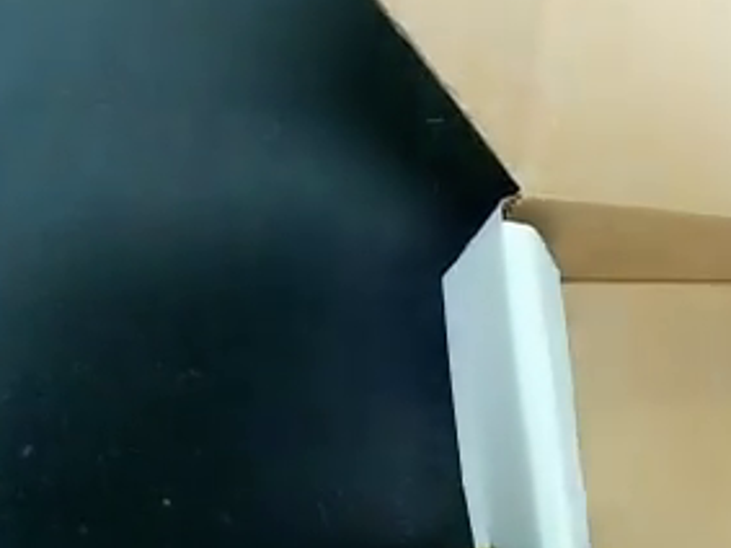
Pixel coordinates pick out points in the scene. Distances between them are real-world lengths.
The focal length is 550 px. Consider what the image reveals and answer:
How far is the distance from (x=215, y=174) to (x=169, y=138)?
16 mm

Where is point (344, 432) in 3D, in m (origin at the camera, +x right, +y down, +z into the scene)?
(-0.005, 0.033, 0.112)

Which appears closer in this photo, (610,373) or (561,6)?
(561,6)

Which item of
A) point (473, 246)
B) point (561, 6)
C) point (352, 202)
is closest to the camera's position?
point (561, 6)

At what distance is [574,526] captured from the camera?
8.0 cm

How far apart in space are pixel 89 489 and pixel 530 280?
4.04 inches

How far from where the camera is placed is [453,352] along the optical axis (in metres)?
0.114

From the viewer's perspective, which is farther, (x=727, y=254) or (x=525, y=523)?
(x=727, y=254)

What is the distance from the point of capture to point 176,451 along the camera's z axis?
108 millimetres

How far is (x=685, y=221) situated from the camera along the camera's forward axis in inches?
3.66

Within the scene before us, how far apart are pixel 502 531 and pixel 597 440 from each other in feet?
0.129

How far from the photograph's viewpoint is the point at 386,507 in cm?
10.9

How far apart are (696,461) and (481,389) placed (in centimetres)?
7.0

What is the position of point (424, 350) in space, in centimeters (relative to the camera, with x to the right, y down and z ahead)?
(1.3, 1.7, 11.8)

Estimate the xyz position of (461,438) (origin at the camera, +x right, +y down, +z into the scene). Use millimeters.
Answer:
(20, 35, 111)

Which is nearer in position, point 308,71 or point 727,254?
point 727,254

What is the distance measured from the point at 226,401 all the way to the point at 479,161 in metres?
0.081

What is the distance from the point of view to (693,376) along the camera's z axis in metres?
0.121

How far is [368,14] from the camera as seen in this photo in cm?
13.8

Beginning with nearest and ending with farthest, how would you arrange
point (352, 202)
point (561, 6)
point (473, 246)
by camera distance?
point (561, 6)
point (473, 246)
point (352, 202)

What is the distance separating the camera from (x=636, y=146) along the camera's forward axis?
0.283ft

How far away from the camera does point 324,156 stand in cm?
12.6

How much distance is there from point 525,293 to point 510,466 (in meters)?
0.031
